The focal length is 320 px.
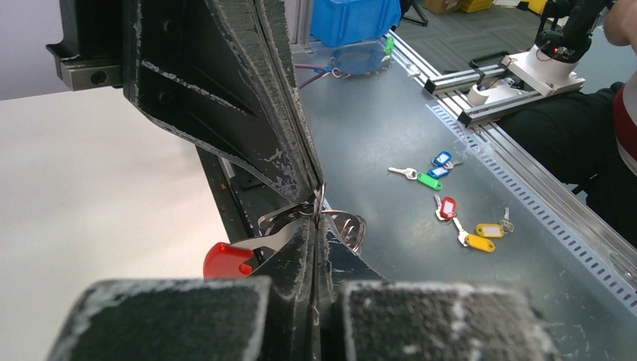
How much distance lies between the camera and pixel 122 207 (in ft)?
1.56

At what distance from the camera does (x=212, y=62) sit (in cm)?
12.2

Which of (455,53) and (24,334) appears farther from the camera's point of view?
(455,53)

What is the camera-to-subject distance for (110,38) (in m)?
0.12

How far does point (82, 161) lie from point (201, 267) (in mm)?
276

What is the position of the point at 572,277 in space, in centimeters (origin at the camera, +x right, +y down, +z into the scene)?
(39.3, 14.9, 49.9)

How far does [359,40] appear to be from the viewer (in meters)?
0.85

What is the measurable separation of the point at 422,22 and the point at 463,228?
291.4 centimetres

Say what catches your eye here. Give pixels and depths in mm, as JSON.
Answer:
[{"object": "red tag", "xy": [224, 260], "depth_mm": 157}, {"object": "metal bench", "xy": [375, 135], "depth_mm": 641}]

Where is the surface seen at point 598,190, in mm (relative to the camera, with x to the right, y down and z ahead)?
(647, 21, 744)

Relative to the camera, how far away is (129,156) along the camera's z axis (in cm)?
53.6

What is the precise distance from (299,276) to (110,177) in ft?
1.76

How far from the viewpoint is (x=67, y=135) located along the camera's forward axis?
544mm

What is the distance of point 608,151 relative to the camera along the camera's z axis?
72.8 cm

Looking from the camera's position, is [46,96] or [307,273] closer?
[307,273]

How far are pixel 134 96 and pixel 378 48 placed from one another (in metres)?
0.82

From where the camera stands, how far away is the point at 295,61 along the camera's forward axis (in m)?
0.77

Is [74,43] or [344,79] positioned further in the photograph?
[344,79]
